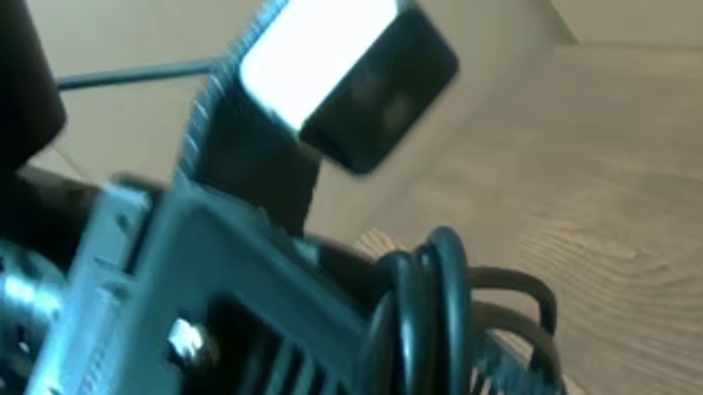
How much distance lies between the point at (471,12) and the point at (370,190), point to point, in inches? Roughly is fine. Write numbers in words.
Eleven inches

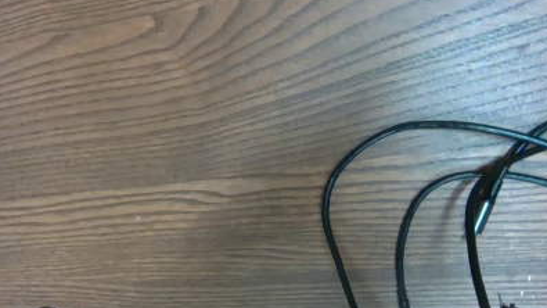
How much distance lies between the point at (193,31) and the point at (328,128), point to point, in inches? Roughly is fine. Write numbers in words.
Five inches

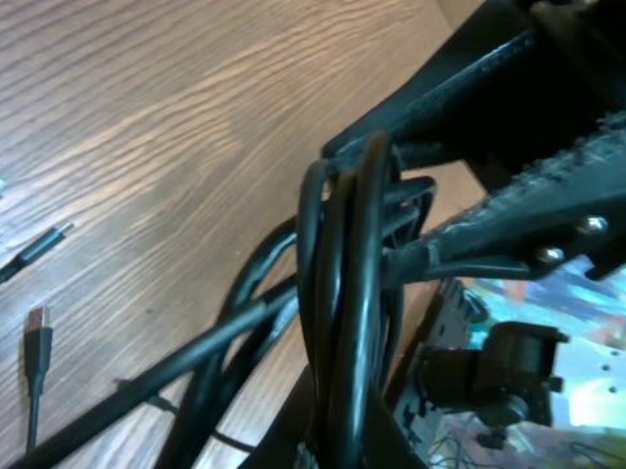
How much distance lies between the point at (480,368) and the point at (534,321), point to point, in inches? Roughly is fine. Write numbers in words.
Thirty-one inches

